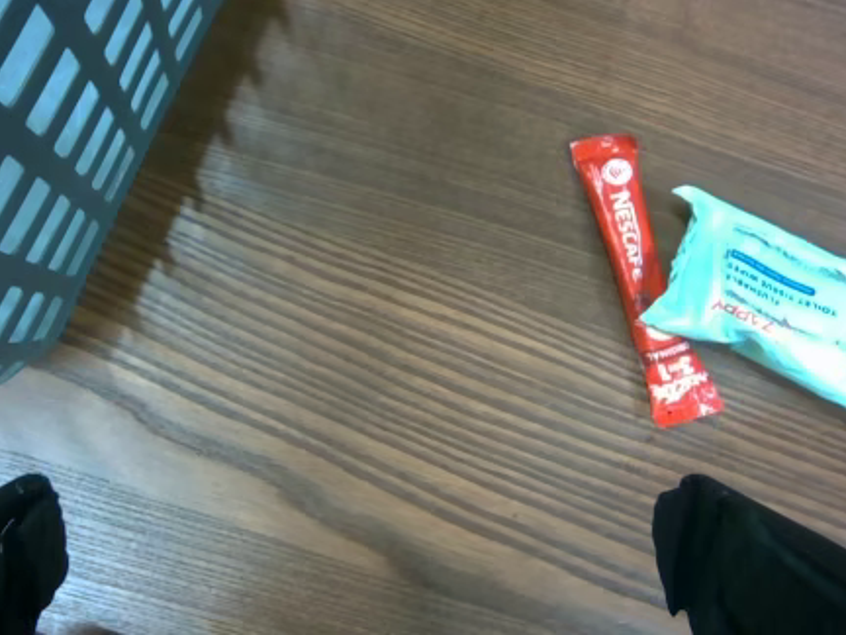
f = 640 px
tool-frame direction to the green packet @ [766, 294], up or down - down
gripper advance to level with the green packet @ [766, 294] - 0.202 metres
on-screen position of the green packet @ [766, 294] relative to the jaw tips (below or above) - above
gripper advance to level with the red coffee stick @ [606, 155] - 0.261 metres
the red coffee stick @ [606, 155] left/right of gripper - right
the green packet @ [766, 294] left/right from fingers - right by 0.192 metres
